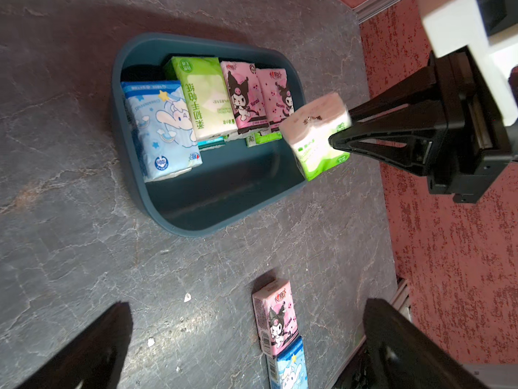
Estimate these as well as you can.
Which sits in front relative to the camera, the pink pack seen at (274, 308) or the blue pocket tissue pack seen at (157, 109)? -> the blue pocket tissue pack
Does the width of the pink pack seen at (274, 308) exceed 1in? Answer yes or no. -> yes
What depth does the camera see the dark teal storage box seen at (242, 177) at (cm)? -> 33.1cm
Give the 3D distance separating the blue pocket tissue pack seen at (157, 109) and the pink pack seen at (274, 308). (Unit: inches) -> 10.2in
